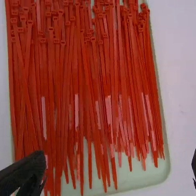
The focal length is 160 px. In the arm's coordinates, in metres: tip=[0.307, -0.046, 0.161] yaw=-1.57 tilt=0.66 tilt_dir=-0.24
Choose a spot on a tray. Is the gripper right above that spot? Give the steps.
Tray: at (147, 180)
Spot straight below the gripper: (99, 138)
Error right in the picture ≈ 0.092 m
Error up in the picture ≈ -0.076 m
Picture right, in the arm's axes = (cos(yaw), sin(yaw)) = (cos(-1.57), sin(-1.57)) = (0.001, -1.000)
Picture up, in the arm's axes = (-sin(yaw), cos(yaw)) = (1.000, 0.001)
Move = error right × picture right + error up × picture up = 0.092 × (0.001, -1.000) + (-0.076) × (1.000, 0.001) = (-0.076, -0.092) m
New position = tip + move = (0.307, -0.046) + (-0.076, -0.092) = (0.231, -0.138) m
Distance to move = √((-0.076)² + (-0.092)²) = 0.119 m
Lined up (within 0.02 m)? 0.119 ≥ 0.02, so no
